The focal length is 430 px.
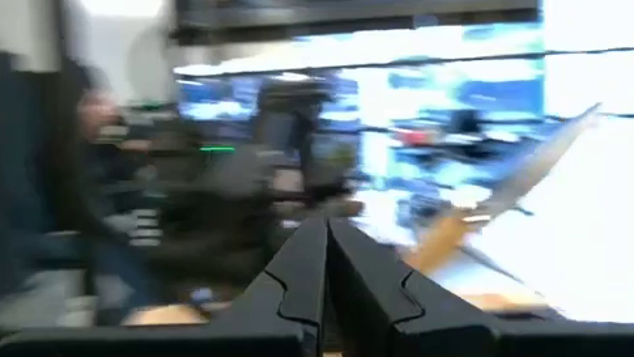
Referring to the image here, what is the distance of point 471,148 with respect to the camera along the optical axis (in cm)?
444.9

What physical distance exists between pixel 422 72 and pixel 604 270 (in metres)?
2.38

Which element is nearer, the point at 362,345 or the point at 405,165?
the point at 362,345

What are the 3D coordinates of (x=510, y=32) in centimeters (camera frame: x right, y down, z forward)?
(190.8, -145.0, 425.1)

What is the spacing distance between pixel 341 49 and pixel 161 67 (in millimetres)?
1790

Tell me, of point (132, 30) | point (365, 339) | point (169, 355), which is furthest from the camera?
point (132, 30)

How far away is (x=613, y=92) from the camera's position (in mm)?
4259

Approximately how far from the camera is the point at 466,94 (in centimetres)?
437.7

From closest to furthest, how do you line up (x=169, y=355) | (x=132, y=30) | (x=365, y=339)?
(x=169, y=355) < (x=365, y=339) < (x=132, y=30)

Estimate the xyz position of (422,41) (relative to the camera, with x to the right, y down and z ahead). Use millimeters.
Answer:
(1053, -1373, 4266)

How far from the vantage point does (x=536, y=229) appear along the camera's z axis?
3635 mm

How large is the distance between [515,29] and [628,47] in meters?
1.05

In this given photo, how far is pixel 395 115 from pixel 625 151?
216.4 cm

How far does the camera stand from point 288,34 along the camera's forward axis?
13.872 ft

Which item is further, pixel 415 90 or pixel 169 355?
pixel 415 90

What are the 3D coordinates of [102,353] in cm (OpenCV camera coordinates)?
(-1.8, 1.4, 3.4)

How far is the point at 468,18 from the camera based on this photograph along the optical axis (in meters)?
4.22

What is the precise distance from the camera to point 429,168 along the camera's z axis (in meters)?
4.49

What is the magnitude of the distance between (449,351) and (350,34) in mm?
4459

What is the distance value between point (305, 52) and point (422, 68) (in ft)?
3.94

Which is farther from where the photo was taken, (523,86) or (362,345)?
(523,86)

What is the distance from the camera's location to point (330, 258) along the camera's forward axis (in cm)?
9.2

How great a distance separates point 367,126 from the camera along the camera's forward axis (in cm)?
442.3
